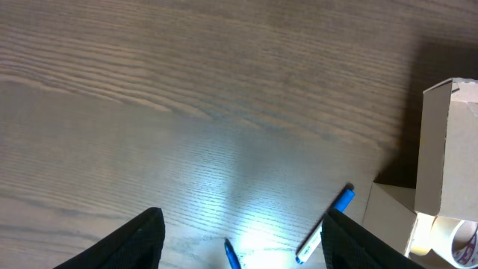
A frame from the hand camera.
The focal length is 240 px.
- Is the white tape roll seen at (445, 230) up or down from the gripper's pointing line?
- down
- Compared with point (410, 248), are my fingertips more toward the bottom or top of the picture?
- top
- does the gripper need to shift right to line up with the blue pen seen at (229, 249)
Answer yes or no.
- no
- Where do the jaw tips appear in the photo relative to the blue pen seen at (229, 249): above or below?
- above
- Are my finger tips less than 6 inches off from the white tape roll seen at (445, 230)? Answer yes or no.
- no
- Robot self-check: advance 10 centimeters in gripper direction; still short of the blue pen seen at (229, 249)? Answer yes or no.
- yes
